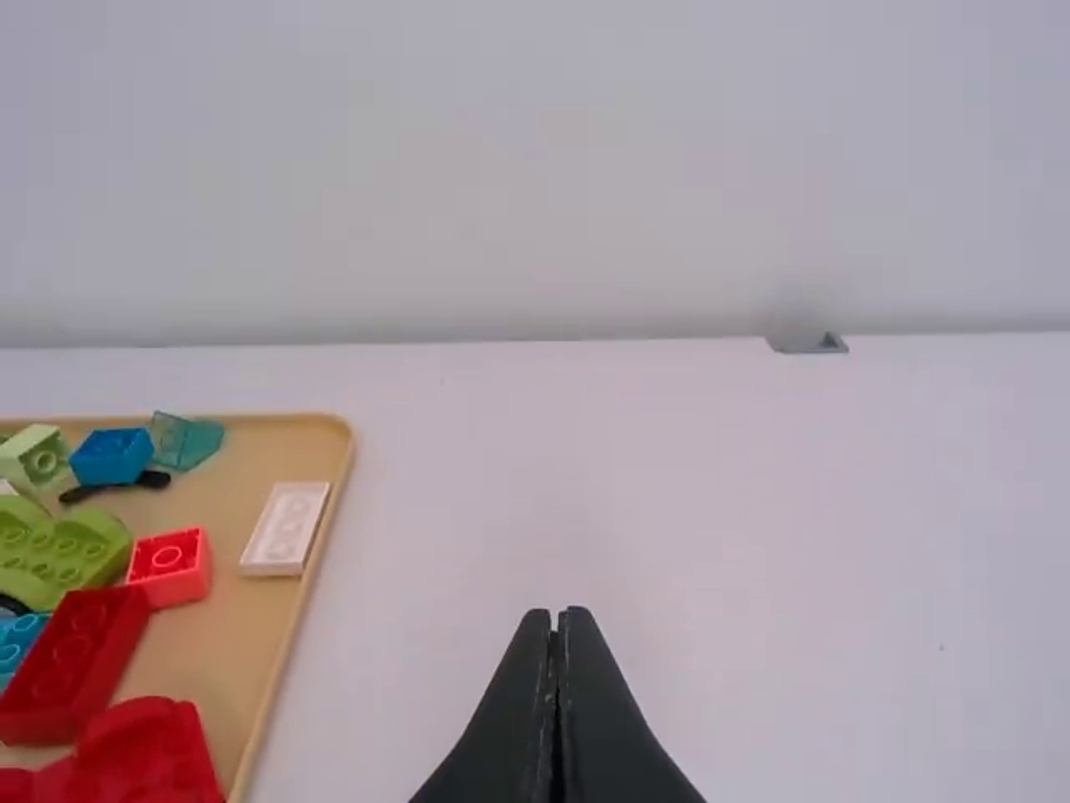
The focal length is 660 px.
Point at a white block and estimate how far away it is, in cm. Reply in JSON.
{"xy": [276, 551], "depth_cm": 34.1}
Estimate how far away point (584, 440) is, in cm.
44.7
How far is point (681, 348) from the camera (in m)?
0.556
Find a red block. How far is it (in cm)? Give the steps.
Location: (69, 676)
Endpoints: (35, 643), (112, 690)
Apparent span = √((112 - 35)² + (690 - 643)²) = 90 px
True span ≈ 3.8 cm
Depth = focal length × true span / apparent span = 660 × 3.8 / 90 = 27.9 cm
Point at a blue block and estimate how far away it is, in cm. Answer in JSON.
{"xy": [112, 455], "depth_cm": 38.2}
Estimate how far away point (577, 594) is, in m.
0.337
